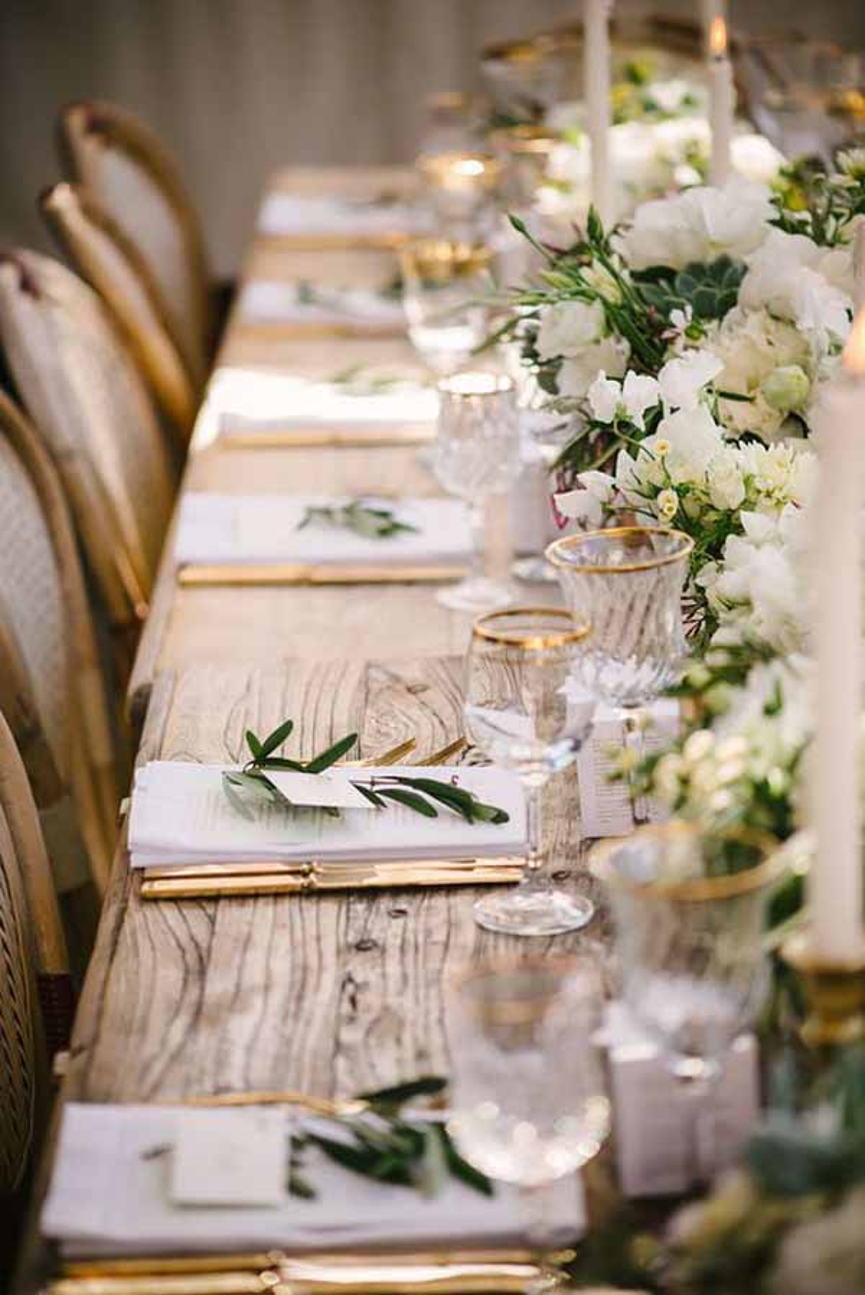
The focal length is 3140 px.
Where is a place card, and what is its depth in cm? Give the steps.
Pixel: (675, 1112)
Endpoints: (607, 1011), (717, 1173)
Size in pixels = √((717 - 607)² + (1173 - 1011)²) = 196 px
True size ≈ 8.5 cm
Depth = focal length × true size / size in pixels = 3140 × 8.5 / 196 = 136.2 cm
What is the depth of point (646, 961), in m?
1.32
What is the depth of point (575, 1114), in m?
1.31
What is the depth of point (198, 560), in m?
2.27
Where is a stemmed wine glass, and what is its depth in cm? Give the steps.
Pixel: (691, 945)
Endpoints: (688, 824), (699, 1178)
Size in pixels = √((699 - 688)² + (1178 - 824)²) = 354 px
True size ≈ 15.0 cm
Depth = focal length × true size / size in pixels = 3140 × 15.0 / 354 = 133.1 cm
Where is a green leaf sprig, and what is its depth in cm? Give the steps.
Pixel: (369, 786)
Endpoints: (228, 769), (508, 815)
Size in pixels = √((508 - 228)² + (815 - 769)²) = 284 px
True size ≈ 15.6 cm
Depth = focal length × true size / size in pixels = 3140 × 15.6 / 284 = 172.5 cm
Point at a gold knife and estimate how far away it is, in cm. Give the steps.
Pixel: (322, 881)
Endpoints: (140, 893), (521, 873)
Size in pixels = √((521 - 140)² + (893 - 873)²) = 382 px
True size ≈ 20.2 cm
Depth = focal length × true size / size in pixels = 3140 × 20.2 / 382 = 166.0 cm
